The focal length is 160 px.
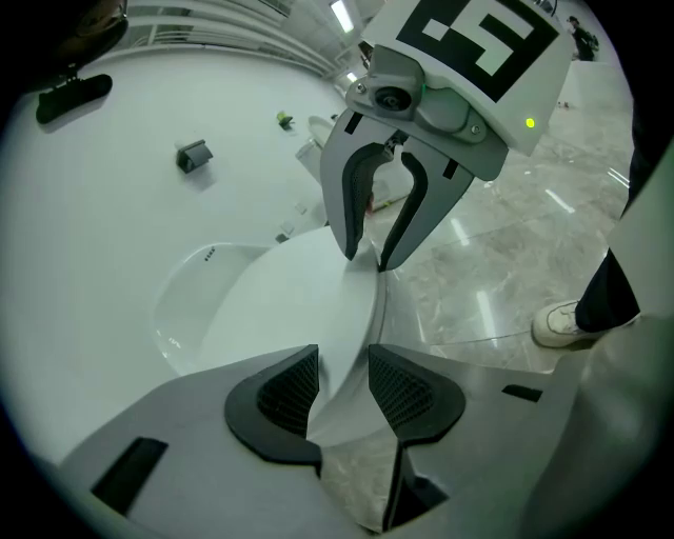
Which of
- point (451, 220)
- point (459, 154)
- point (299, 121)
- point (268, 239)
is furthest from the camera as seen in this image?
point (299, 121)

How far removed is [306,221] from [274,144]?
77.1 centimetres

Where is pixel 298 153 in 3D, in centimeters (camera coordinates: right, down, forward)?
(-29.0, -77.3, 93.1)

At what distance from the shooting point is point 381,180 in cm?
103.1

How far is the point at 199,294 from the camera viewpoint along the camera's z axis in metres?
0.35

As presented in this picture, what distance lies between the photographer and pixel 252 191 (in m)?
0.90

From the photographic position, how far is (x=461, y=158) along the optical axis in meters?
0.07

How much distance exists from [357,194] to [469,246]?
2.062 ft

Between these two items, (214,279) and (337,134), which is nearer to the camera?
(337,134)

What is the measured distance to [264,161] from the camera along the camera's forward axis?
1.02 m

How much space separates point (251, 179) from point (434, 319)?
1.26 metres

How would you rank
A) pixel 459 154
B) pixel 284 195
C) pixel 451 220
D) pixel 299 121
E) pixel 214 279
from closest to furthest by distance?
pixel 459 154 → pixel 214 279 → pixel 451 220 → pixel 284 195 → pixel 299 121

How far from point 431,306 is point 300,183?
1.35 m

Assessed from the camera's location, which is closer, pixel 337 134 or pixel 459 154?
pixel 459 154

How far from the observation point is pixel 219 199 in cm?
72.6

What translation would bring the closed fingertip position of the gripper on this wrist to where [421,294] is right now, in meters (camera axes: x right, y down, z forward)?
(0.285, 0.046, 0.434)

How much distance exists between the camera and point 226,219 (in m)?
0.75

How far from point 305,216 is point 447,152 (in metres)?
1.27

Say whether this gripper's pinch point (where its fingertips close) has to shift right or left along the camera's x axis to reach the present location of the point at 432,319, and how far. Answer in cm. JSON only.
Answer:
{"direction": "right", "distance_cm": 28.8}

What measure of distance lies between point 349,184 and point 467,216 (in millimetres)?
773

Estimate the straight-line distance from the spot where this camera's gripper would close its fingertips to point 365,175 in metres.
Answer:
0.13

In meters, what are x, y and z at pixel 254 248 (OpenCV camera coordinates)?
(-0.264, -0.055, 0.449)

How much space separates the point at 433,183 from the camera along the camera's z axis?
86 millimetres

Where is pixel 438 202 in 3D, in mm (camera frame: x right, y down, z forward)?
(63, -42, 90)

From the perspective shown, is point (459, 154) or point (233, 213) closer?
point (459, 154)

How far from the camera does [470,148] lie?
6.4cm

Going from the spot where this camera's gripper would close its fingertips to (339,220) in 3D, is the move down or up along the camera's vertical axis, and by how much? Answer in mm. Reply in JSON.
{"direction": "up", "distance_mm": 90}
